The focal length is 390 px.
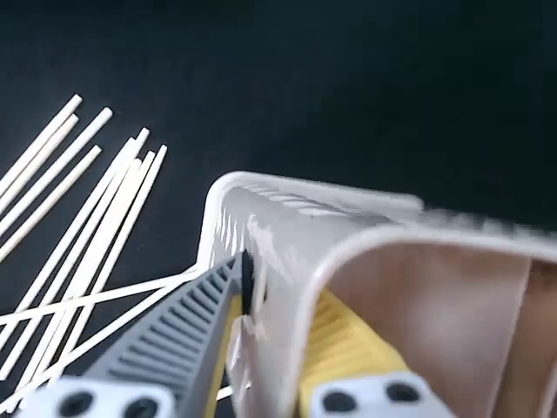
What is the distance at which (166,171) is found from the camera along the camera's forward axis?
24.6 centimetres

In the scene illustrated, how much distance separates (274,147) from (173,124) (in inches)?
2.50

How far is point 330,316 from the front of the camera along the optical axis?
10.4 centimetres

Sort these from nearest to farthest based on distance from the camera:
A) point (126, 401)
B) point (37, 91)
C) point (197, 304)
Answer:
1. point (126, 401)
2. point (197, 304)
3. point (37, 91)

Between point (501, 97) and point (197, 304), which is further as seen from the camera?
point (501, 97)

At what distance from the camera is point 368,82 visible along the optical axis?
9.57 inches

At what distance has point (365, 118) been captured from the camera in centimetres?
24.8

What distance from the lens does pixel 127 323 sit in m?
0.256

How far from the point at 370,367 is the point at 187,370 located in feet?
0.129

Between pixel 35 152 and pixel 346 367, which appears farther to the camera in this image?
pixel 35 152

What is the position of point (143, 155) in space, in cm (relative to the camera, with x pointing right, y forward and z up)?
(-8.2, 24.3, 3.5)

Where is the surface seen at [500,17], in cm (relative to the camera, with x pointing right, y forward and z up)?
(13.6, 23.7, 11.7)

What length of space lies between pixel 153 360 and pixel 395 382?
0.167 feet

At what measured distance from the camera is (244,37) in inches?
9.18

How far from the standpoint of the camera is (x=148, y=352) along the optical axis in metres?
0.089

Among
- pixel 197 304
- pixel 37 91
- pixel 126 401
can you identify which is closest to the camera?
pixel 126 401

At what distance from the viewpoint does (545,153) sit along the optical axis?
258 mm

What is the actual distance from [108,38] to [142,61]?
2.2cm

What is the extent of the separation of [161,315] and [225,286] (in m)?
0.021

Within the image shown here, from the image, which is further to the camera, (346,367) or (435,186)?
(435,186)

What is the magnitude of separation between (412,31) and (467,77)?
0.045 m

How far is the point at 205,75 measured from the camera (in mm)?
237

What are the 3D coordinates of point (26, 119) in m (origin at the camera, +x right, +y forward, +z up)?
(-0.150, 0.238, 0.056)
